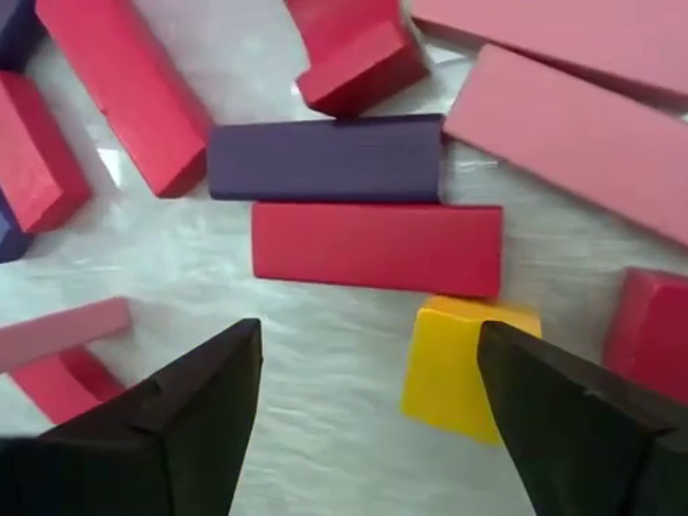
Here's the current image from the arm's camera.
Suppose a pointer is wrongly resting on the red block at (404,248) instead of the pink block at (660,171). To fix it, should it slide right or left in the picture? right
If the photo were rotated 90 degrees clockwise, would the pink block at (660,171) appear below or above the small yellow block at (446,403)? below
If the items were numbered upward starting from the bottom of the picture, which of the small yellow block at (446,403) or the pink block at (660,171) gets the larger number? the pink block
